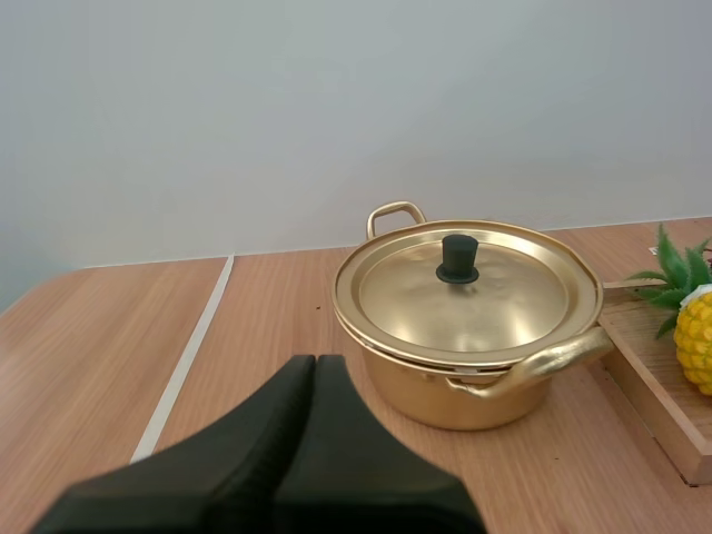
A speaker who always confuses left and right asks for 'the right one' of the yellow toy pineapple and the black knob in this picture. Which do they actually want, the yellow toy pineapple or the black knob?

The black knob.

Assuming x increases rightward, does the gold pot at 467,323 have a smaller x-coordinate than the image's centre pixel?

No.

Would the test x > width / 2 evaluate to true for the gold pot at 467,323?

Yes.

Which way do you tap the black knob, left or right in this view, to close the gap between it and the yellow toy pineapple?

Right.

